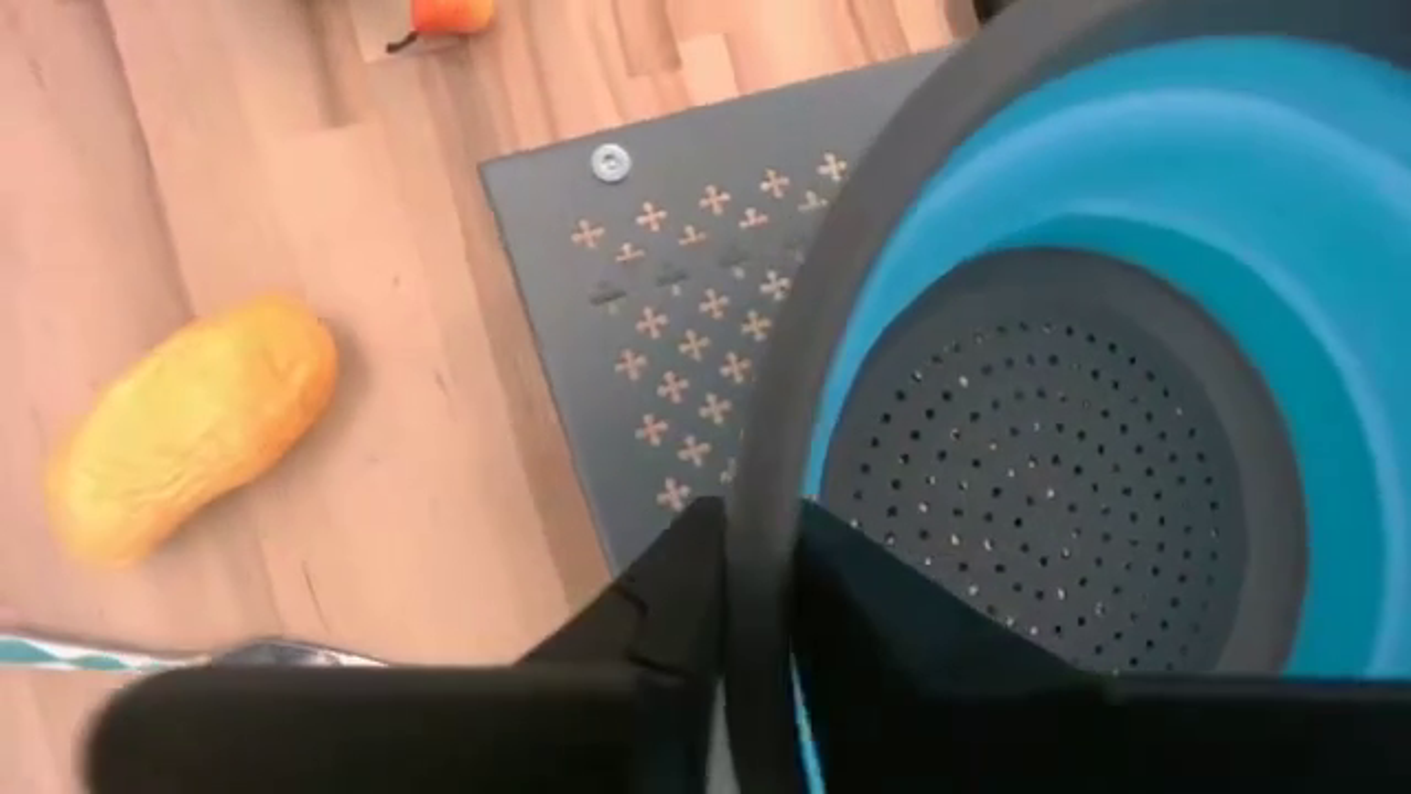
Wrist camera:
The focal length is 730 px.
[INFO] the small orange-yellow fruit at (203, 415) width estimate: 2.1 inches
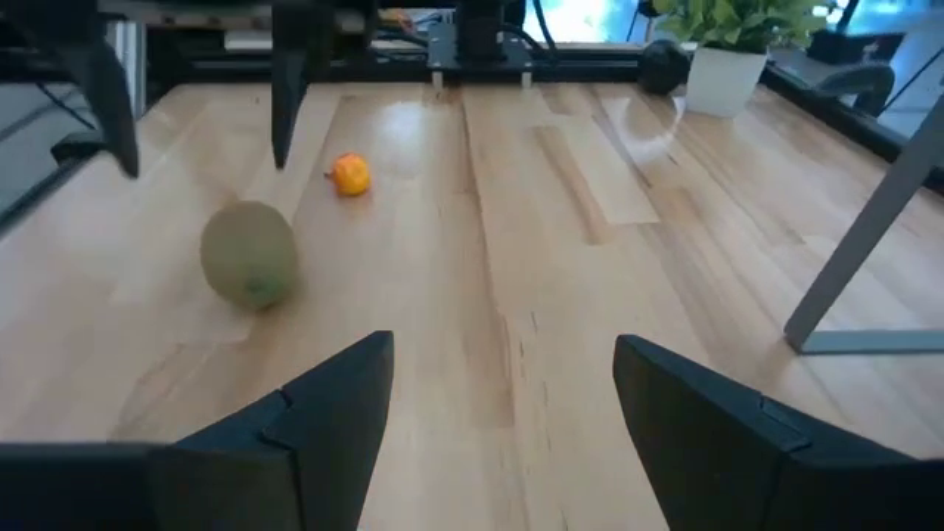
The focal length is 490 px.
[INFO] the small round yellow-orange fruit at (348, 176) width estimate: 1.1 inches
